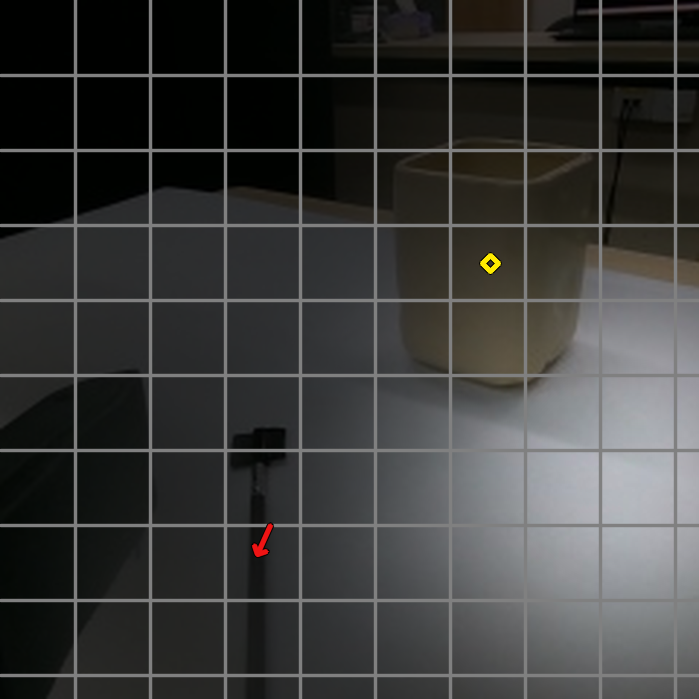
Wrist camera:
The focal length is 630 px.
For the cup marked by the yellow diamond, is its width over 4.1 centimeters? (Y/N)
Y

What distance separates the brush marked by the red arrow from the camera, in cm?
23.8 centimeters

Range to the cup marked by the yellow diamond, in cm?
29.3 centimeters

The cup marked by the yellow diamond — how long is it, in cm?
13.9 centimeters

